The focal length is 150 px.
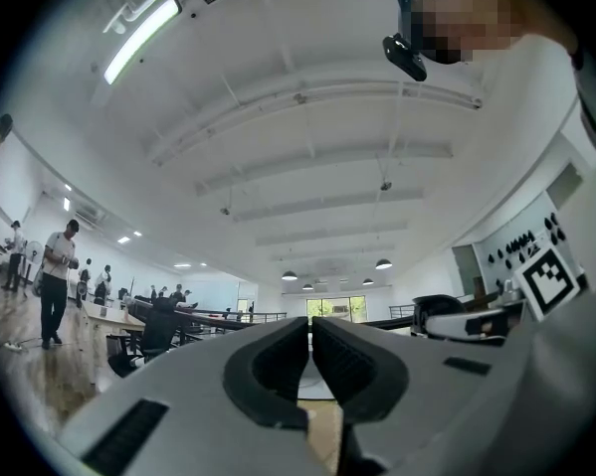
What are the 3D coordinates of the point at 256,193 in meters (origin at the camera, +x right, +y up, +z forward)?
(-1.033, 1.102, 3.561)

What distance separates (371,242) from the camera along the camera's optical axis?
535.9 centimetres

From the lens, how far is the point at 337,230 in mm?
4961

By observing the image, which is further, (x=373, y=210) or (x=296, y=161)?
(x=373, y=210)

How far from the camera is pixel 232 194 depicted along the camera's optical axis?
3.535 meters

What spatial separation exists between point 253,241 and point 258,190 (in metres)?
2.528

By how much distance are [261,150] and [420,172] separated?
3420 mm

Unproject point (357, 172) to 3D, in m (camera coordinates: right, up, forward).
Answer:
(1.265, 1.419, 2.918)

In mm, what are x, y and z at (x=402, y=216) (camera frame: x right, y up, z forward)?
(3276, 703, 4074)

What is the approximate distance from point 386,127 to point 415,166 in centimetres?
123.9

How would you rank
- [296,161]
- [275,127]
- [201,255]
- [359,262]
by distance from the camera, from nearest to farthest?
[275,127] < [296,161] < [201,255] < [359,262]

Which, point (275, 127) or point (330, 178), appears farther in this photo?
point (330, 178)

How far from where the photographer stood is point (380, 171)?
2.798 m

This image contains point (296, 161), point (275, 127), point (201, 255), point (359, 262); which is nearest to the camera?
point (275, 127)

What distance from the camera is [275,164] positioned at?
2796 mm

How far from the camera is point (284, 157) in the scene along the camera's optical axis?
264.6cm

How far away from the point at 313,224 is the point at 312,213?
578 millimetres

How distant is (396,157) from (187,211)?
4.711 metres

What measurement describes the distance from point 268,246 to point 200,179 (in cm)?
342.4

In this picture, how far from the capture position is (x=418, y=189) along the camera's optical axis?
3074 millimetres

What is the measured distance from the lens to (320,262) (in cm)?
656.0

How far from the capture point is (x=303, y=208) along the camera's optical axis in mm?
3968
